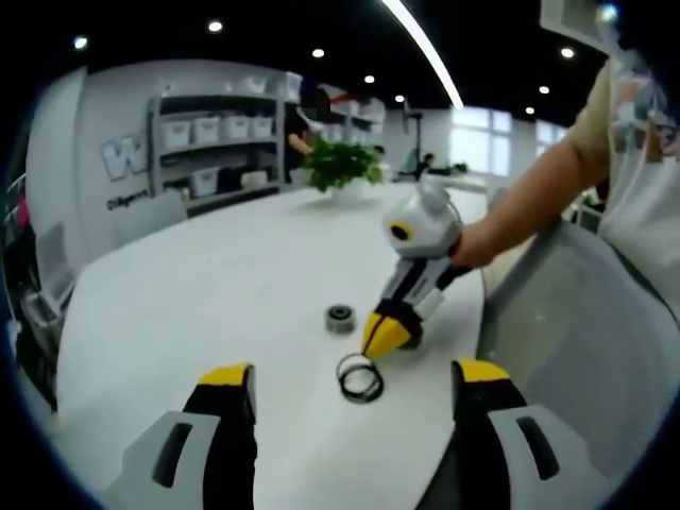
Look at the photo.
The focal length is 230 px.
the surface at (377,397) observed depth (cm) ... 20
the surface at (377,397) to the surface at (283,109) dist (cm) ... 278
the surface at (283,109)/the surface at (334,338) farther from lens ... surface at (283,109)
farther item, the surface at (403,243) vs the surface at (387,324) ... surface at (403,243)
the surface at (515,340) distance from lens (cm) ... 24
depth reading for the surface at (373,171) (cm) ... 89
